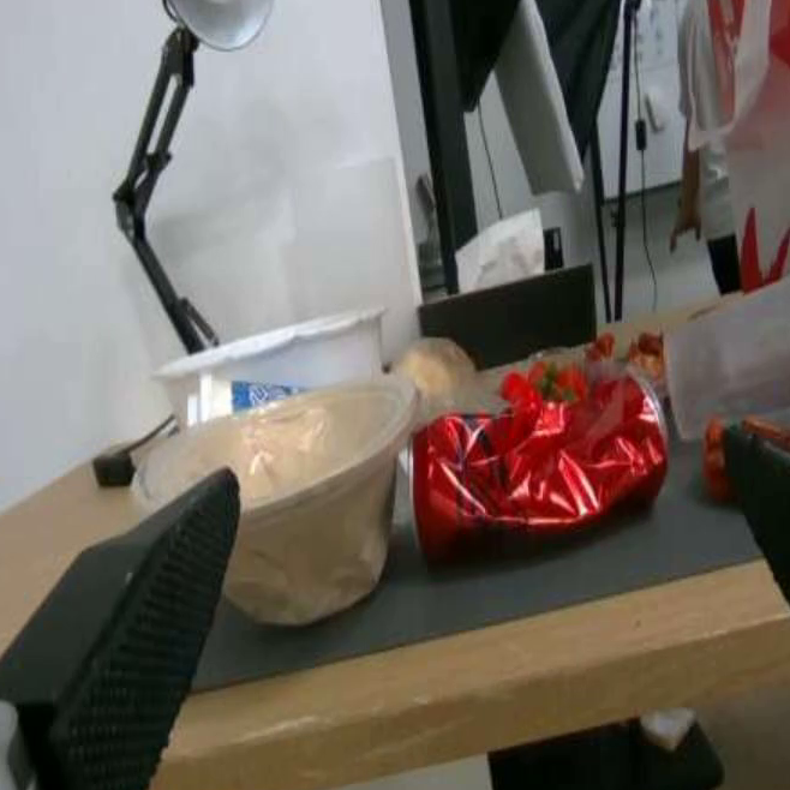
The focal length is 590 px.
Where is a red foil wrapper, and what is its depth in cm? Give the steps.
Location: (542, 467)
Edges: (413, 498), (666, 442)
Apparent size = √((666 - 413)² + (498 - 442)²) = 259 px
Real size ≈ 12.9 cm
Distance from the camera = focal length × real size / apparent size = 590 × 12.9 / 259 = 29.4 cm
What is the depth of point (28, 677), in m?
0.067
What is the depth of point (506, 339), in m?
0.766
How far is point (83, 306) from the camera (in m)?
0.854
